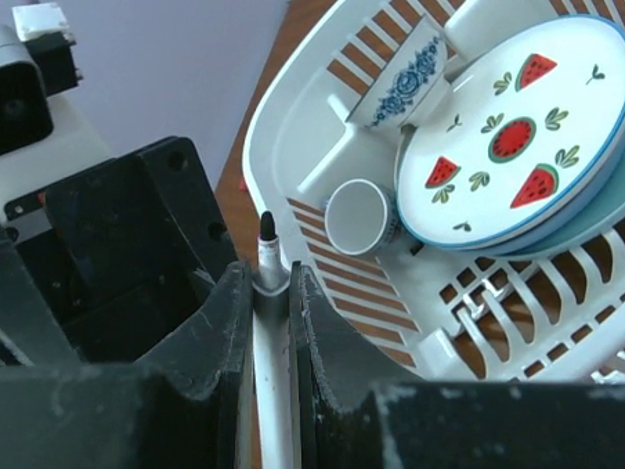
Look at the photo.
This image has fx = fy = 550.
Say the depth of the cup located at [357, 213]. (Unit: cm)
About 50.6 cm from the camera.

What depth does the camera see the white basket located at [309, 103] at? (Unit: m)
Maybe 0.566 m.

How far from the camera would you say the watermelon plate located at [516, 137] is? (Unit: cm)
It's 41.5 cm away.

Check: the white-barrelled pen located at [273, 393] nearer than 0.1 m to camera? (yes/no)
No.

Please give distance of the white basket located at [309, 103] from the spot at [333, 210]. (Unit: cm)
It's about 13.0 cm.

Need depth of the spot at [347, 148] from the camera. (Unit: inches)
About 20.8 in from the camera.

